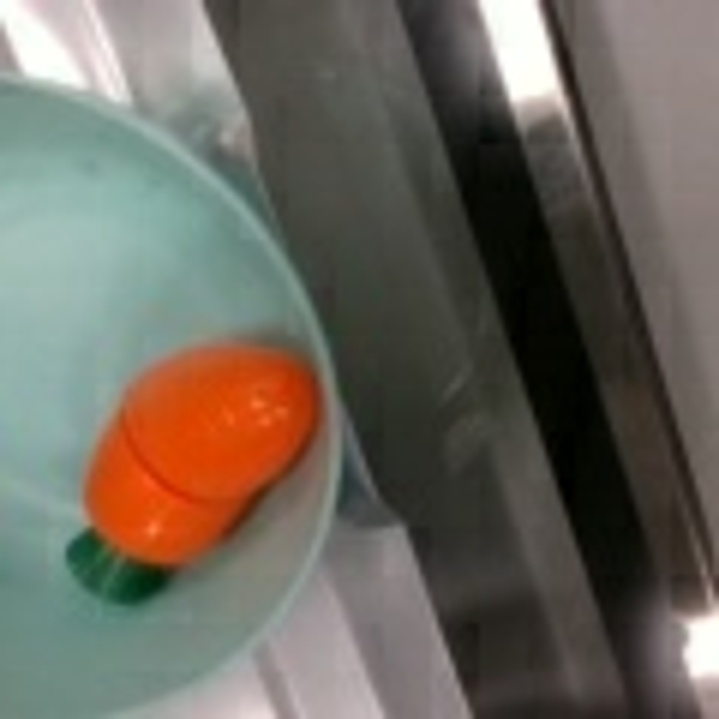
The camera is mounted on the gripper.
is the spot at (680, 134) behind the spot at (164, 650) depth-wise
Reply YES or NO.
YES.

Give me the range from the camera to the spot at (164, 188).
Approximately 0.193 m.

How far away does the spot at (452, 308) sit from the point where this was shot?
It's roughly 0.215 m from the lens.

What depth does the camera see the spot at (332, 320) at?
0.217 m.

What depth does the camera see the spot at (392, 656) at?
The depth is 0.229 m.

